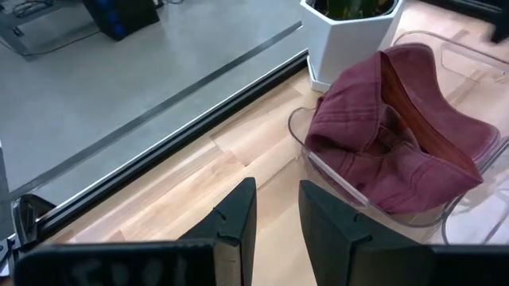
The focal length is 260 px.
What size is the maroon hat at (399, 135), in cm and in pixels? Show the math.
Physical span ≈ 15.9 cm
Edges: (346, 71), (453, 199)
Span in pixels = sqrt((453 - 346)^2 + (199 - 71)^2) = 167 px
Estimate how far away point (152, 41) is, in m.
2.422
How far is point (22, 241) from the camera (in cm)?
33.4
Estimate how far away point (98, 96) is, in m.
2.059
